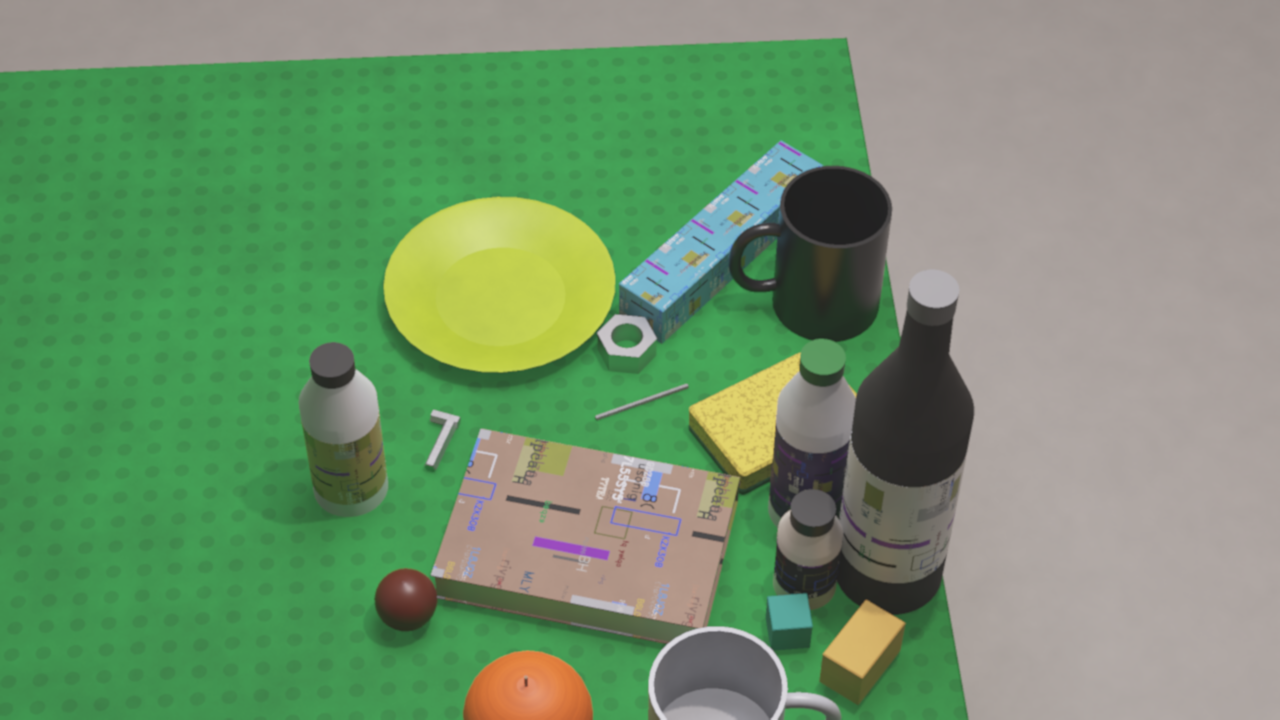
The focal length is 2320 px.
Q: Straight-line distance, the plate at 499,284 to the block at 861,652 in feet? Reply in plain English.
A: That's roughly 1.4 feet.
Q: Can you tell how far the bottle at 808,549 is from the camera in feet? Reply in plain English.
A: I'd estimate 5.1 feet.
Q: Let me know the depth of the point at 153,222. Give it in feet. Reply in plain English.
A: Its depth is about 6.0 feet.
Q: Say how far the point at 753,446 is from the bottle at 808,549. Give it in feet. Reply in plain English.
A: It comes to 0.4 feet.
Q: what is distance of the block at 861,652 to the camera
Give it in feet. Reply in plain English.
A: It's 5.0 feet away.
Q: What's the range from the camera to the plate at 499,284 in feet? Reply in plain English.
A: The camera is 5.8 feet from the plate at 499,284.
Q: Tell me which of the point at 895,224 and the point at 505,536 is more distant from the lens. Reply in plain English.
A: The point at 895,224 is deeper.
